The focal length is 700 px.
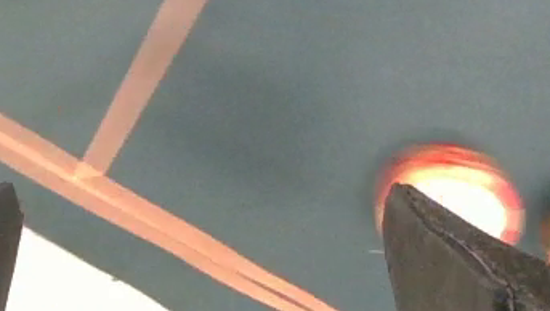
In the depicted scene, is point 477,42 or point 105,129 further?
point 105,129

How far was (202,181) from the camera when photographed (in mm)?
265

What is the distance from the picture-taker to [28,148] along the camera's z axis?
10.38 inches

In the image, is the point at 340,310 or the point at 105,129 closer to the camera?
the point at 105,129

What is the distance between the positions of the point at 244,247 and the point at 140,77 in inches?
3.07

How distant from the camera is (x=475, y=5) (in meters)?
0.233

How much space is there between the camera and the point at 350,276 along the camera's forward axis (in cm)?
27.6

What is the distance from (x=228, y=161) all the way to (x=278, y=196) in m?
0.023

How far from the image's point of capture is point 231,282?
0.923 ft

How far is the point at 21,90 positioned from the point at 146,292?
9.6 cm

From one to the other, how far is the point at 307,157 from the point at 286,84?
0.029m

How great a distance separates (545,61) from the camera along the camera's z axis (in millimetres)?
239

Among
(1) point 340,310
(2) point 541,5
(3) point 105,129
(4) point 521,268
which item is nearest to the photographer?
(4) point 521,268

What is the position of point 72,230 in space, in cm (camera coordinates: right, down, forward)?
(-8.1, 3.0, 27.7)

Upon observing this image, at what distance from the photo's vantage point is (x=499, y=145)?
0.825 ft

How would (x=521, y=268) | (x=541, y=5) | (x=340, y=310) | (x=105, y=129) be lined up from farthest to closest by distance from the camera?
1. (x=340, y=310)
2. (x=105, y=129)
3. (x=541, y=5)
4. (x=521, y=268)

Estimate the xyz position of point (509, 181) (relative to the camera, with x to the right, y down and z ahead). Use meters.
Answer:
(0.084, 0.009, 0.257)

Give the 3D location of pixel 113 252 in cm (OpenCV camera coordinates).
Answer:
(-6.6, 3.9, 27.9)

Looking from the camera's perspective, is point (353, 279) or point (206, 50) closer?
point (206, 50)

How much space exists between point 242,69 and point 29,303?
139 millimetres

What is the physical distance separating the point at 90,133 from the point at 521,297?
0.656 ft

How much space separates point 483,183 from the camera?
0.244 meters

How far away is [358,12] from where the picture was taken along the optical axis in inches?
9.29
